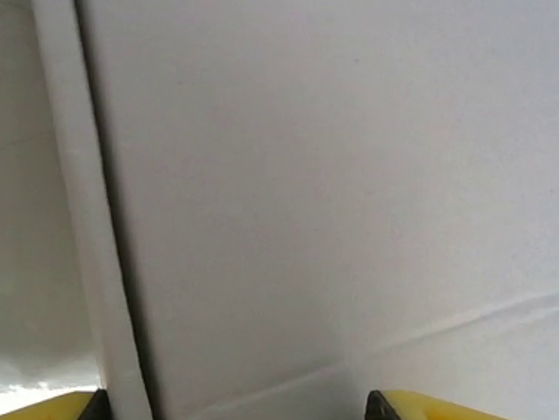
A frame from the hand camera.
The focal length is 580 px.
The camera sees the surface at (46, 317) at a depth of 4.9 in.
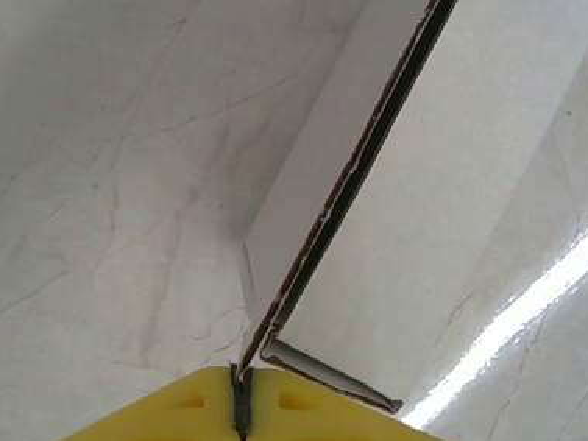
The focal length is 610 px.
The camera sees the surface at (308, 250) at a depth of 4.4 in.
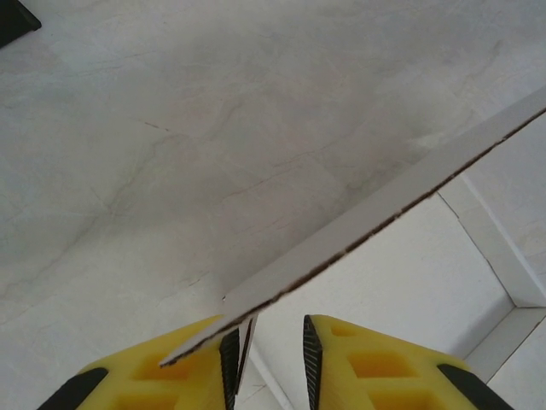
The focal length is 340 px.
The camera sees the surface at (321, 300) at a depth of 9.3 in.
